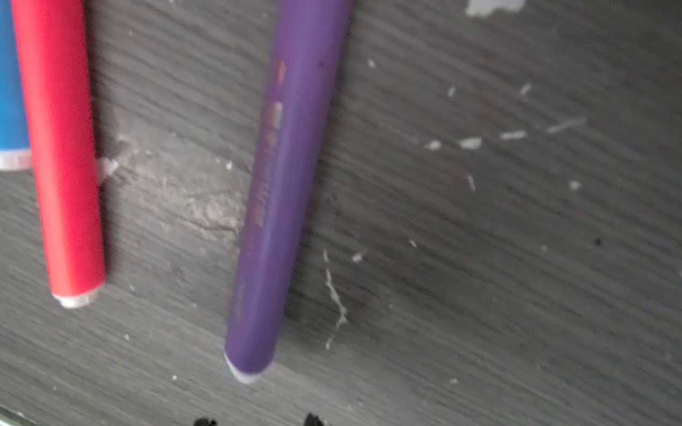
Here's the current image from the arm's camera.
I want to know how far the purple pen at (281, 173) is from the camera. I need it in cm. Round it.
I'd say 8 centimeters.
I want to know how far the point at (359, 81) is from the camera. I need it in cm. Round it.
I'd say 9 centimeters.
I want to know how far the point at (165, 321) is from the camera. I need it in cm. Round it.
I'd say 11 centimeters.
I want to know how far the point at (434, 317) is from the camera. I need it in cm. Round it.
I'd say 11 centimeters.
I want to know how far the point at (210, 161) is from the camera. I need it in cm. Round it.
I'd say 10 centimeters.
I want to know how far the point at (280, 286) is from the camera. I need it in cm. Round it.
I'd say 9 centimeters.
